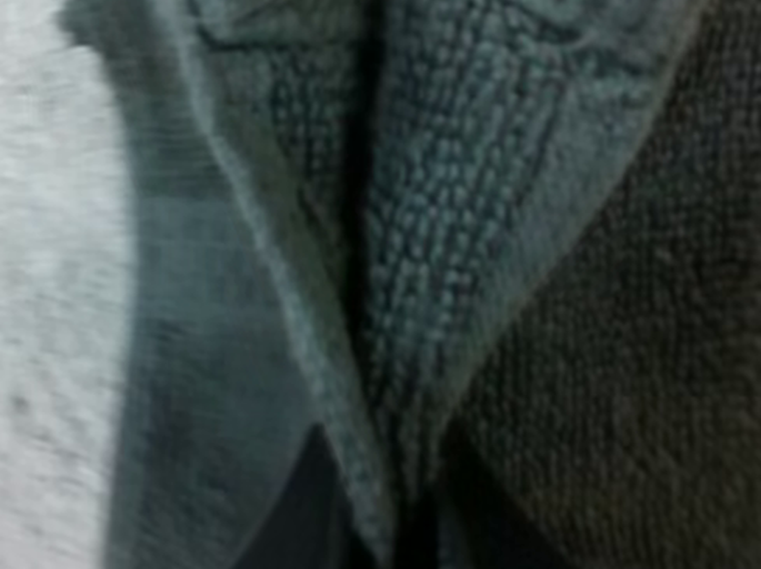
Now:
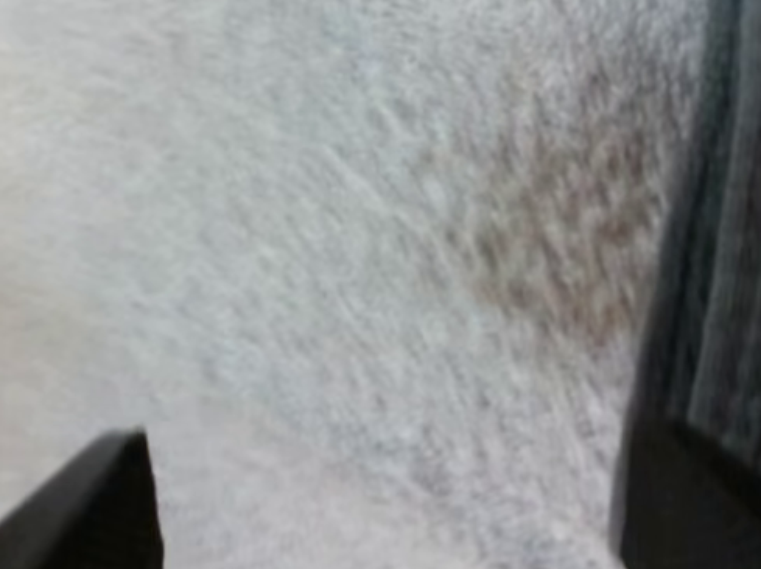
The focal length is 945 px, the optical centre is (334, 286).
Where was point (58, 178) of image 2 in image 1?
out of view
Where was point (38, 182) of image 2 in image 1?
out of view
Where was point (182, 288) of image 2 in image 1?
out of view
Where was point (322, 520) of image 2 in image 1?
out of view
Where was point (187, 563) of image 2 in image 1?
out of view
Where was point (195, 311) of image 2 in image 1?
out of view
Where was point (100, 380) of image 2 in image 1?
out of view
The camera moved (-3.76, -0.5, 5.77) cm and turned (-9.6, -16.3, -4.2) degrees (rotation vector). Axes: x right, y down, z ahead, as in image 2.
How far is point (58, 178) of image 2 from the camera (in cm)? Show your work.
Match in image 1: out of view, so can't triangulate
Depth ≈ 23.7 cm
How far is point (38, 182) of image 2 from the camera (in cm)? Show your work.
Match in image 1: out of view, so can't triangulate
Depth ≈ 24.2 cm
